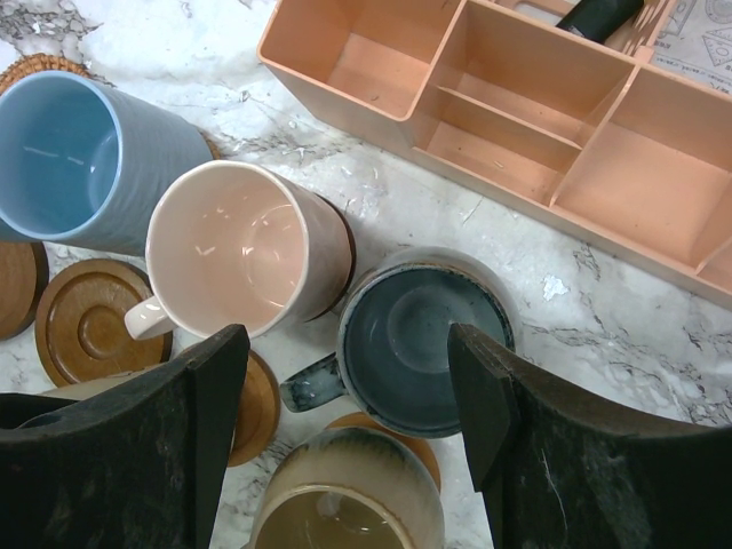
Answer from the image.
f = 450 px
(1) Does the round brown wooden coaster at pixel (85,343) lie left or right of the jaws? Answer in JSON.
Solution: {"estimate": "left"}
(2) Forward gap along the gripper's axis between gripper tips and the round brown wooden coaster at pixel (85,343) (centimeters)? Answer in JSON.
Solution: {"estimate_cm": 9.6}
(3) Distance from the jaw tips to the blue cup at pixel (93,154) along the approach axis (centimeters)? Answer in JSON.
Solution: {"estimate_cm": 18.7}
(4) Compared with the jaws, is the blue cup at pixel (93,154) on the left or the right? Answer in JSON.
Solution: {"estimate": "left"}
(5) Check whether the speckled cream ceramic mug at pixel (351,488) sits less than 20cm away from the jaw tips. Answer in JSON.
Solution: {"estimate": true}
